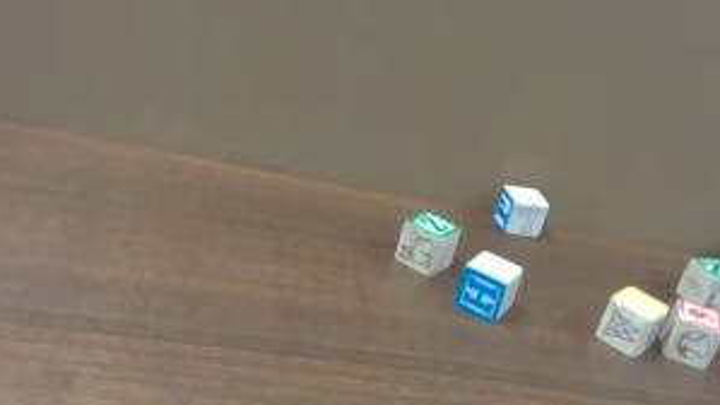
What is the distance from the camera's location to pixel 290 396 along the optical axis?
383 mm

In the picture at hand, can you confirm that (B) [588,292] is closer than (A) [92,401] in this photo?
No

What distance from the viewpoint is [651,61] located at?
61.0 cm

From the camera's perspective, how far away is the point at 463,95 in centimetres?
61.6

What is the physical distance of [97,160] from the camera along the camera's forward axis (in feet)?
1.911

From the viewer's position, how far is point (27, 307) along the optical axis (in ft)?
1.325

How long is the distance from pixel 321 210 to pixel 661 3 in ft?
0.970

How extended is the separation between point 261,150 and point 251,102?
39 mm

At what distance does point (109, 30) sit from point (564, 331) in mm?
388

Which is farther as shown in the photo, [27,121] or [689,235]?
[689,235]

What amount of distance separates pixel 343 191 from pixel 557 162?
177mm

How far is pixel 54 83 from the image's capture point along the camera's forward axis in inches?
23.71

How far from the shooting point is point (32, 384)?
1.154ft

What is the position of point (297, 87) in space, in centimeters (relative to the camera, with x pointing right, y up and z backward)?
(-4.8, 8.6, -61.0)

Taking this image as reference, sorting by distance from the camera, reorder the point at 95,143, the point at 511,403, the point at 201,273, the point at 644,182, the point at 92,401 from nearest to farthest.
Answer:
the point at 92,401
the point at 511,403
the point at 201,273
the point at 95,143
the point at 644,182

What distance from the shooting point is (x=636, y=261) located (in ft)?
2.071

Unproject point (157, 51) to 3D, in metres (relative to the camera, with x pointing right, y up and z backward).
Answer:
(-0.150, 0.110, -0.596)

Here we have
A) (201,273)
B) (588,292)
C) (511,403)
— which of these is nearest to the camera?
(511,403)

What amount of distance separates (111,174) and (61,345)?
0.204 metres

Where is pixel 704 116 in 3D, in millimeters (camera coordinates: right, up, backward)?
(277, 68, -630)

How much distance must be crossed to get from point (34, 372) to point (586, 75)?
17.66 inches

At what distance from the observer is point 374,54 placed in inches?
23.69

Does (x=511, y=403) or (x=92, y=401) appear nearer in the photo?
(x=92, y=401)
